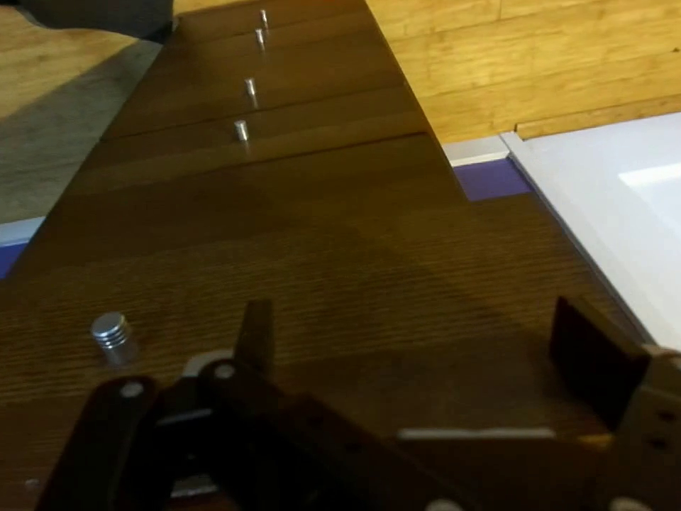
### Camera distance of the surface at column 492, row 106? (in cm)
122.5 cm

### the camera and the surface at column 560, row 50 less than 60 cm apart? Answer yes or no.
no

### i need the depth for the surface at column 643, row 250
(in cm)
93.3 cm

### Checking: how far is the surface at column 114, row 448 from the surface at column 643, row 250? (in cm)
101.7 cm

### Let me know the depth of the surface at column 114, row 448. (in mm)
88 mm

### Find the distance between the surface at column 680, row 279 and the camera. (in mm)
872 mm

